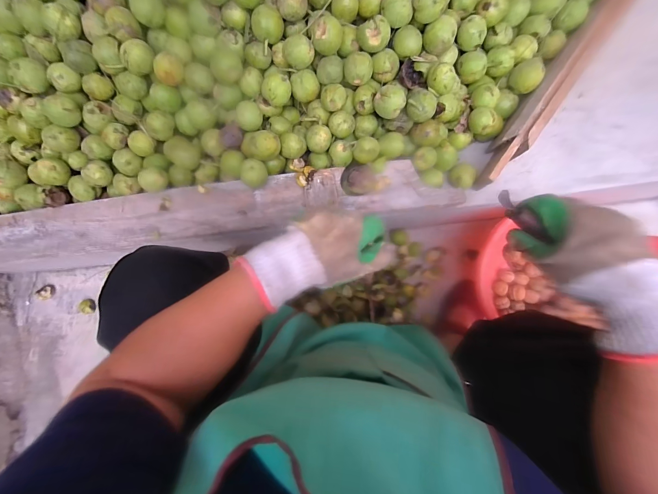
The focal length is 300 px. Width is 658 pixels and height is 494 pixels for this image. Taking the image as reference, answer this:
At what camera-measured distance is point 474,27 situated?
0.47 m

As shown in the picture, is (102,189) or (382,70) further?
(102,189)

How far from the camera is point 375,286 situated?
695 millimetres

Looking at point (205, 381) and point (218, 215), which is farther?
point (218, 215)

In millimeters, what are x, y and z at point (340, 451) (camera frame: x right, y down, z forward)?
(7, 122, 179)

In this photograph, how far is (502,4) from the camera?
0.47m

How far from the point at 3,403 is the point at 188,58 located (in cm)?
91.5

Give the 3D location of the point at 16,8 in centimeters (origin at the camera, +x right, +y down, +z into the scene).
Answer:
(-44.2, -33.8, 42.4)

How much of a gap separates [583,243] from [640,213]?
696 millimetres

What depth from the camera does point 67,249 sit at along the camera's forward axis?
1.706ft

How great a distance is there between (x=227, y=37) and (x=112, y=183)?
1.013 ft

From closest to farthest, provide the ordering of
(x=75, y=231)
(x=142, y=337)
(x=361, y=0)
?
(x=142, y=337), (x=361, y=0), (x=75, y=231)

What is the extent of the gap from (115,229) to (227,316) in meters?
0.37

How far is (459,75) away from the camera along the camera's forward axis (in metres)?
0.50

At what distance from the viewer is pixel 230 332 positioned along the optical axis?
27.2 centimetres

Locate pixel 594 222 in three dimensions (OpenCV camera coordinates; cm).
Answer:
(23.9, -2.2, 27.0)

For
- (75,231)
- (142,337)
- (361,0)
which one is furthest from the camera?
(75,231)

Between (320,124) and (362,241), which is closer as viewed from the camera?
(362,241)

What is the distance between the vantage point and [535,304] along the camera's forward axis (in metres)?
0.70

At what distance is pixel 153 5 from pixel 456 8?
1.556ft

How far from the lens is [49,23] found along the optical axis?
0.42 metres

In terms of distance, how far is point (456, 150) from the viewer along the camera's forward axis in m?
0.53

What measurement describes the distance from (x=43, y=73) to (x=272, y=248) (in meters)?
0.49
